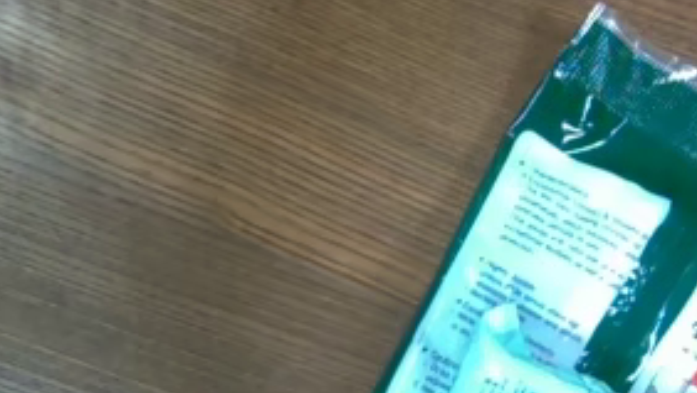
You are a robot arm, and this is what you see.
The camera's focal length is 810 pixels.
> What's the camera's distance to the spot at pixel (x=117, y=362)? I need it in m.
0.256 m
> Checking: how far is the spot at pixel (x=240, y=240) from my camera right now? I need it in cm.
26.4 cm
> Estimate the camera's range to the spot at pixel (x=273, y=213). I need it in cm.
26.6 cm
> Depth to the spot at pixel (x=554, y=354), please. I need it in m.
0.267 m
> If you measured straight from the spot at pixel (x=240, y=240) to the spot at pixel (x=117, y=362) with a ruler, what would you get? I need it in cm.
5.7 cm
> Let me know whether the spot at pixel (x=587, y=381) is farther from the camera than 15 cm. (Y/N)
Y
